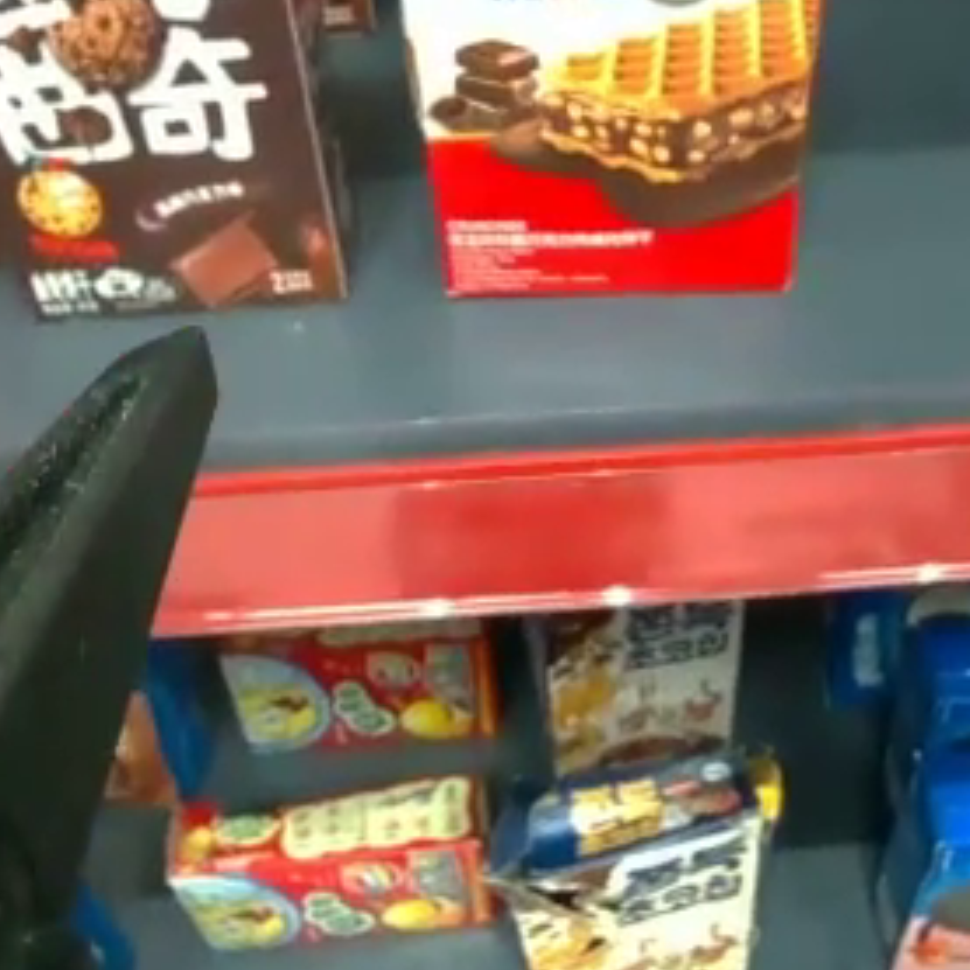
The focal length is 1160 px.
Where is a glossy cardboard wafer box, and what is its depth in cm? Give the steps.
Pixel: (621, 36)
Edges: (407, 45), (817, 45)
Size in pixels = 817 - 407 = 410 px
Real size: about 9.6 cm
Distance from the camera = focal length * real size / size in pixels = 1160 * 9.6 / 410 = 27.2 cm
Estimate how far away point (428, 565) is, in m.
0.285
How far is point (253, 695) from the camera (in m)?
0.638
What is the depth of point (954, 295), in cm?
32.1
